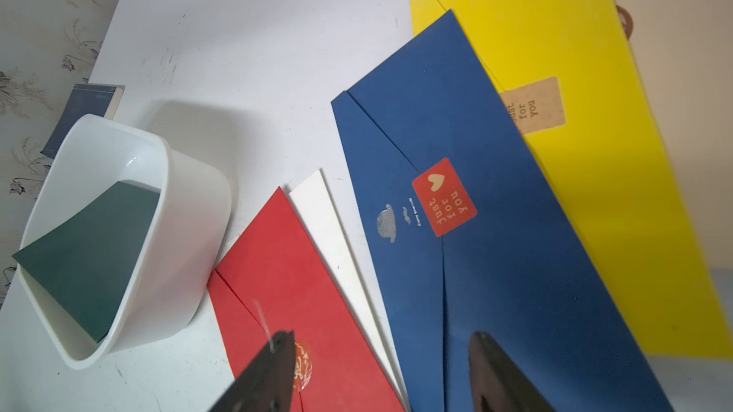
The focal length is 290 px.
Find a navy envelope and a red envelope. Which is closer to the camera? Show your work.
Navy envelope: at (503, 278), depth ≈ 15.2 cm
Red envelope: at (272, 272), depth ≈ 22.3 cm
Compare the depths: 15.2 < 22.3
Closer to the camera: navy envelope
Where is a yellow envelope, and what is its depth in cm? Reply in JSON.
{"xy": [532, 5], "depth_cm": 17.3}
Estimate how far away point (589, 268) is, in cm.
13.3
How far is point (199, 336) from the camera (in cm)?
24.6
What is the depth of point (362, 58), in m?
0.237
